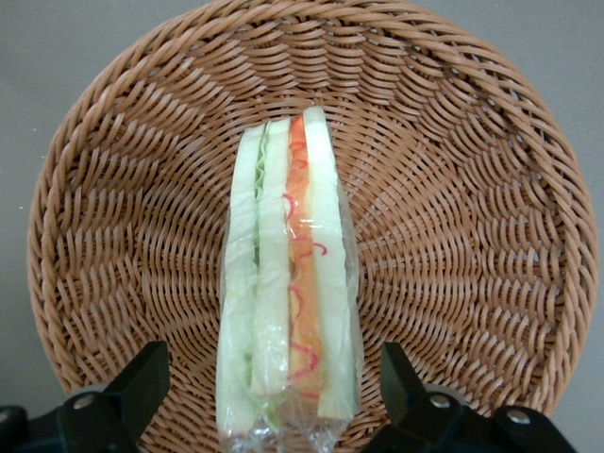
**Is the whole basket located at [468, 197] beyond where the jaws end up after a 160 mm advance along their pointing direction? Answer yes or no.**
no

**Please give the horizontal and the vertical move that line up the jaws with the whole basket located at [468, 197]. (Unit: millimeters)**
right: 111 mm, up: 62 mm

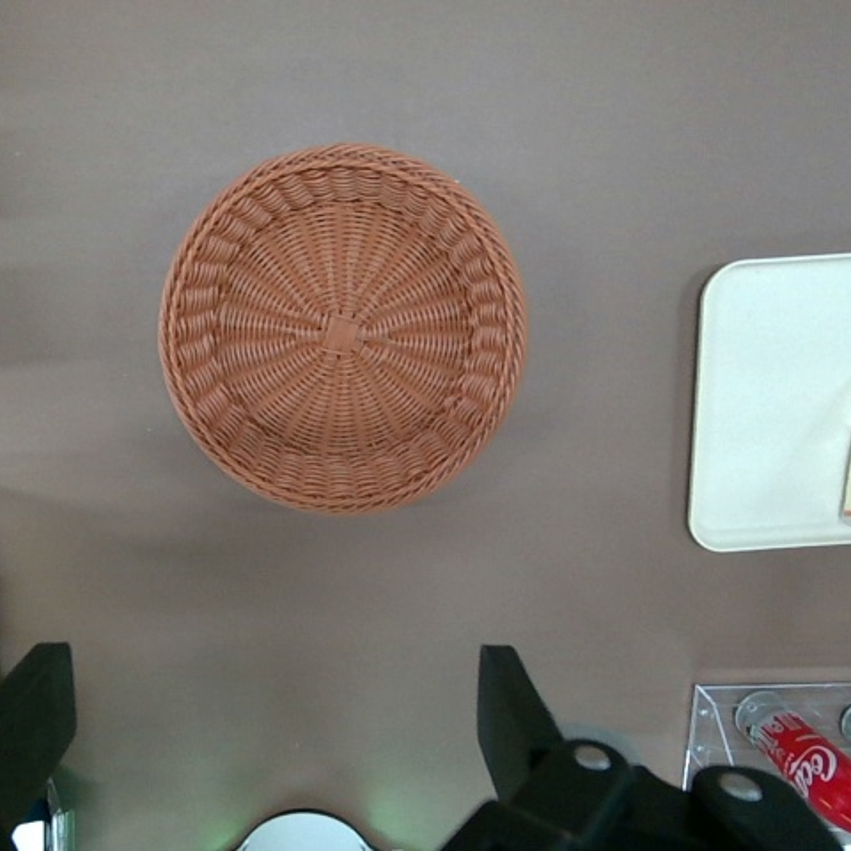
**Is the whole basket located at [341, 323] beyond where the jaws end up after a 190 mm advance along their pointing direction? Answer yes or no.**
yes

**Please give the horizontal and the vertical move that line up the jaws with the whole basket located at [341, 323]. (Unit: millimeters)**
right: 22 mm, up: 75 mm

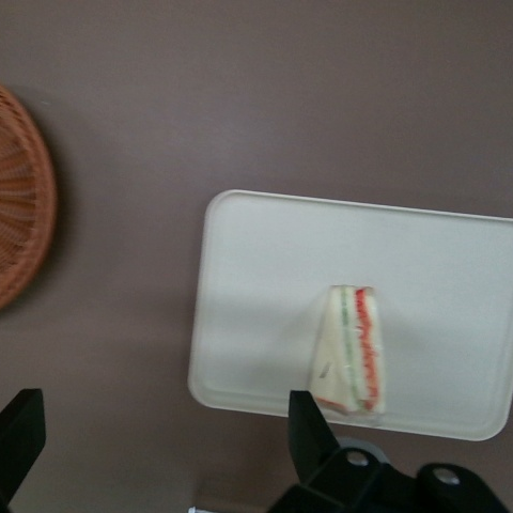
**Is the tray located at [452, 277] beyond where the jaws end up after a 600 mm advance along their pointing direction? Answer yes or no.**
no

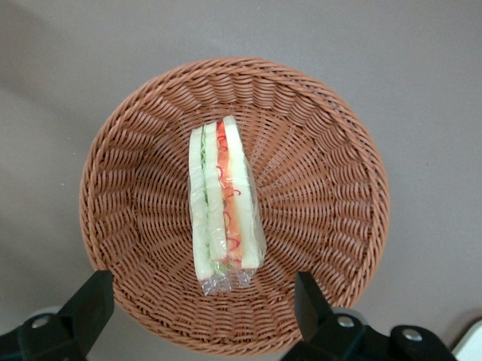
**Is the whole basket located at [315, 158] beyond where the jaws end up after a 95 mm advance along their pointing direction? Answer yes or no.**
yes

